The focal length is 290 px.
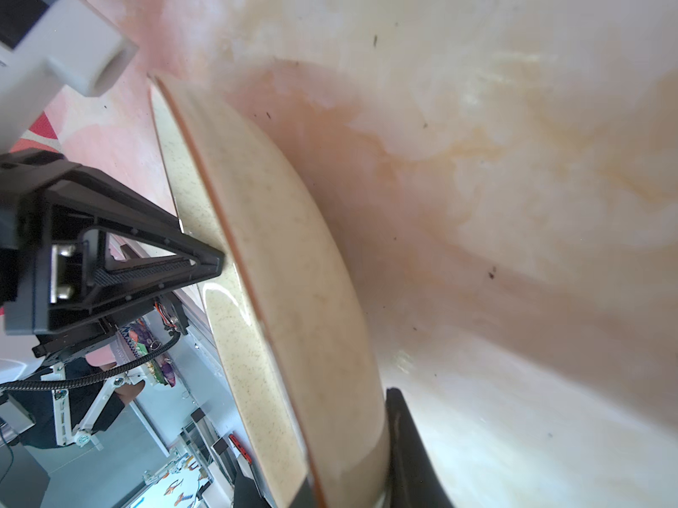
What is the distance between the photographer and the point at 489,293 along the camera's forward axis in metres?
0.086

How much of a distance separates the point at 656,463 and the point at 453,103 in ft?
0.359

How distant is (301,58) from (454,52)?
0.055 metres

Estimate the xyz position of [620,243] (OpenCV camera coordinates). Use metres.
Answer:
(0.064, -0.002, 0.058)

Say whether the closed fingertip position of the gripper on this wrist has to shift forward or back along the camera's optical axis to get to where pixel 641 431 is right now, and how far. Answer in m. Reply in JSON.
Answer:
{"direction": "back", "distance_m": 0.024}

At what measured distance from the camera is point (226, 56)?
0.126m

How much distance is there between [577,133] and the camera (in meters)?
0.056

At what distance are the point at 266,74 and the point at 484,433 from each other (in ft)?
0.533

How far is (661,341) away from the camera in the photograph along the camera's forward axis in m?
0.060

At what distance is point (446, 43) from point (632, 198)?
5.3 cm

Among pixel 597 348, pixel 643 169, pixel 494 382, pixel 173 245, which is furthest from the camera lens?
pixel 173 245

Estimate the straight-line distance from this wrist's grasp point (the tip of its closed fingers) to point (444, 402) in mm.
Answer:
50

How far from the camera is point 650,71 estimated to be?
4.5 cm

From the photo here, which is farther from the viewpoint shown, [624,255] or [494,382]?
[494,382]

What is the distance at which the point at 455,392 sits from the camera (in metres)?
0.116

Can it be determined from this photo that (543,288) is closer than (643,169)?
No

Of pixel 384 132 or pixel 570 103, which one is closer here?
pixel 570 103

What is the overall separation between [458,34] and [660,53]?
38 mm

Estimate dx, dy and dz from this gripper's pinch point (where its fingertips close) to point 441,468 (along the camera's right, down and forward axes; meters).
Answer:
(0.045, 0.058, 0.052)

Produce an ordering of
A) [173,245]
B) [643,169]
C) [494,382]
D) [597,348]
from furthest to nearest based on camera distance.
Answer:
1. [173,245]
2. [494,382]
3. [597,348]
4. [643,169]

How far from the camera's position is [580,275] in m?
0.067

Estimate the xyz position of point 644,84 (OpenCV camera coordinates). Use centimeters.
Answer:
(5.7, -3.0, 4.6)

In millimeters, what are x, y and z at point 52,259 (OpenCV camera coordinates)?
(-125, 2, 139)

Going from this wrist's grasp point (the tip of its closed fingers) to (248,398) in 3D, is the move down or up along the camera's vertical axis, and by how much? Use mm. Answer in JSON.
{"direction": "down", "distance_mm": 32}

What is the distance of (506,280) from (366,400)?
0.052 meters

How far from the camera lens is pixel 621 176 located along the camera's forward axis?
0.053 m

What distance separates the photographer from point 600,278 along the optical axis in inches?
2.52
